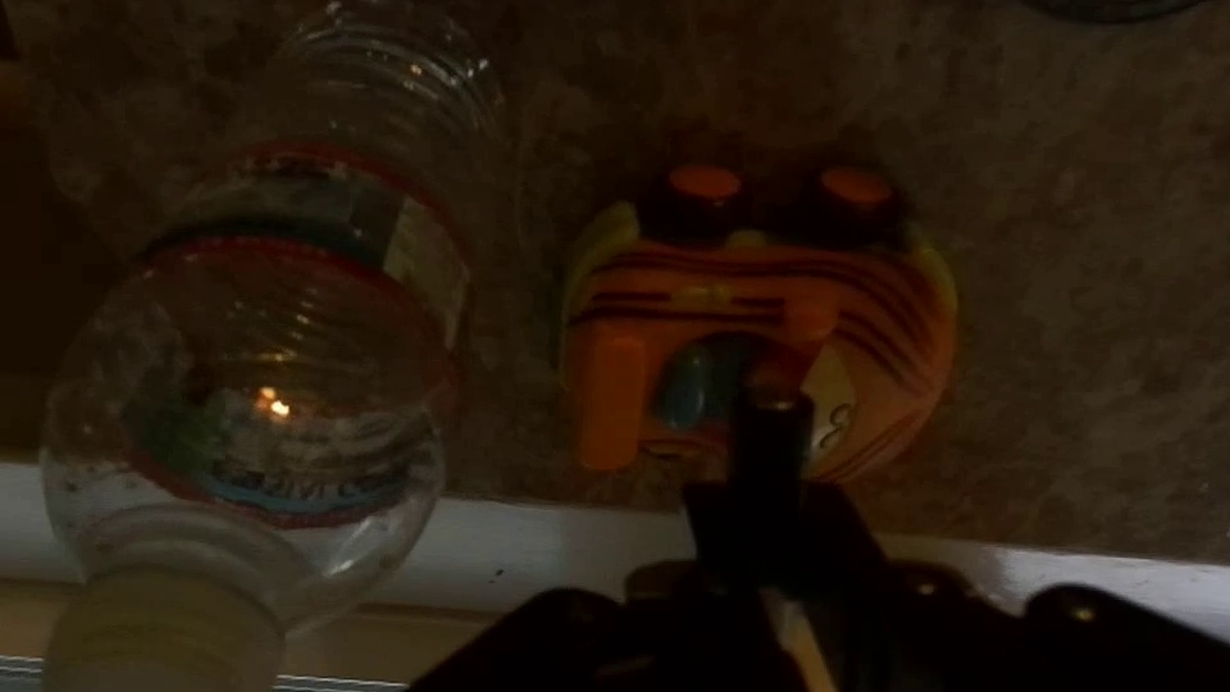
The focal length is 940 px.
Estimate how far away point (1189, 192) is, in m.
0.283
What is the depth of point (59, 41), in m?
0.256
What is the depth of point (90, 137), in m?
0.274
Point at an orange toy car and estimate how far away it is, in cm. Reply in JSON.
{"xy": [802, 304], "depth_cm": 25.2}
